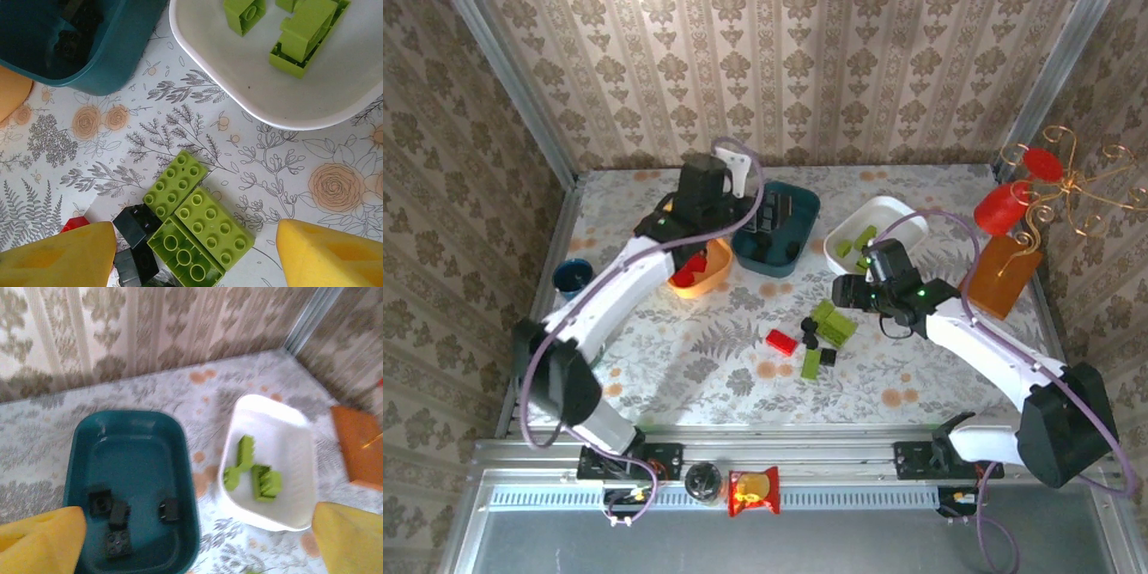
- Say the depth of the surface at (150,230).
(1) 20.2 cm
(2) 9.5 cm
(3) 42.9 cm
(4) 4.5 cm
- 1
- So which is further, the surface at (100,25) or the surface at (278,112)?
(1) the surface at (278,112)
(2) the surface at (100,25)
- 2
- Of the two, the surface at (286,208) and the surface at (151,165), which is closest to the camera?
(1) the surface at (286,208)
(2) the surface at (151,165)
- 1
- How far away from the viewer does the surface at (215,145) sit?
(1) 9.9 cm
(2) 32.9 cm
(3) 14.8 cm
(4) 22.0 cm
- 4
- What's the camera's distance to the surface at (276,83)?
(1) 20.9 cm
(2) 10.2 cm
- 1
